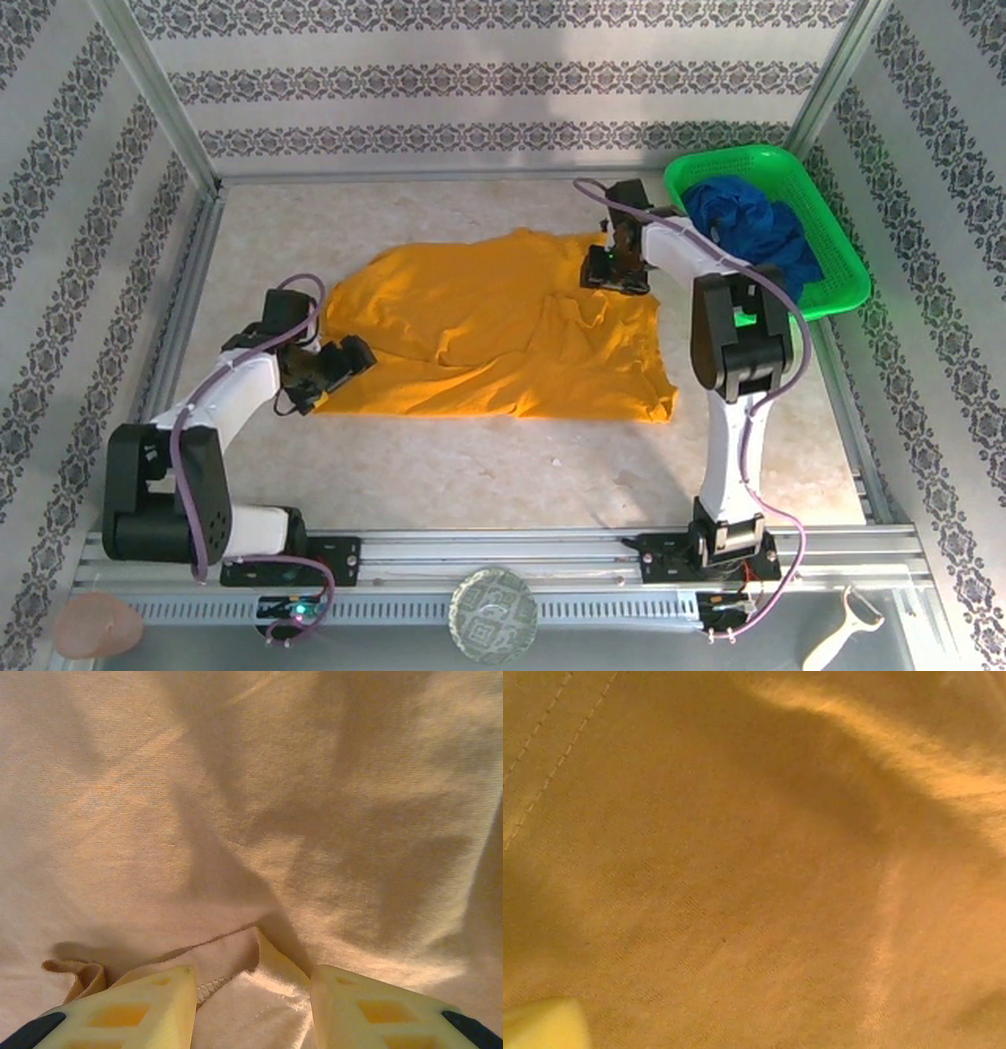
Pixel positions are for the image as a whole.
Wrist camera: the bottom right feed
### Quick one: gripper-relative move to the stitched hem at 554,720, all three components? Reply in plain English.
To get to the stitched hem at 554,720: 5.1 cm left, 5.0 cm up and 2.8 cm forward.

